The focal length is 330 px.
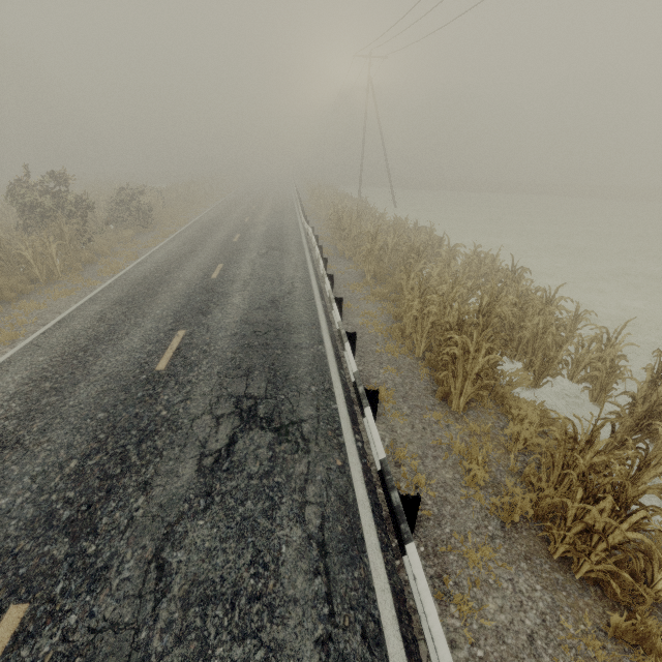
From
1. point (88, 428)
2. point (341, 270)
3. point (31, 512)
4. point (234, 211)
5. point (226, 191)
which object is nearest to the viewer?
point (31, 512)

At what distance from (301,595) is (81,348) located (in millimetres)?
7264

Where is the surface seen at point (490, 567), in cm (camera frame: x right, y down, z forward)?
(187, 277, 388)

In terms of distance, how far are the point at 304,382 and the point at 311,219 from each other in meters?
20.6

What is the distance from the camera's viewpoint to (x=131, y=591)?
11.2 feet

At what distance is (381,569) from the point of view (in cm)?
376

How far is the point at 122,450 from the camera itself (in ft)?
16.4

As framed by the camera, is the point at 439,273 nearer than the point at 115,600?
No

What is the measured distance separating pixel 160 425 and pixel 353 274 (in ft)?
32.1

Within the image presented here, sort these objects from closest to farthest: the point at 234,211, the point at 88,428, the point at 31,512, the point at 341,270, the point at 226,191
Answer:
the point at 31,512 < the point at 88,428 < the point at 341,270 < the point at 234,211 < the point at 226,191

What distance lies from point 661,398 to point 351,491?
570 centimetres

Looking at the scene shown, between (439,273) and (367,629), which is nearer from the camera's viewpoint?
(367,629)

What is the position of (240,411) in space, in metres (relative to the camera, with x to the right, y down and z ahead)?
(-1.60, 1.42, 5.87)

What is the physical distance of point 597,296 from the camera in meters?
13.8

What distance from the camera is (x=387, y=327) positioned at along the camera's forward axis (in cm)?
927

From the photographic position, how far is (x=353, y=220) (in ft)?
54.4

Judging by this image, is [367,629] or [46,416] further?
[46,416]

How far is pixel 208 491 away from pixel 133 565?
3.44 feet

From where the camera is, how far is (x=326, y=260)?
1246 centimetres
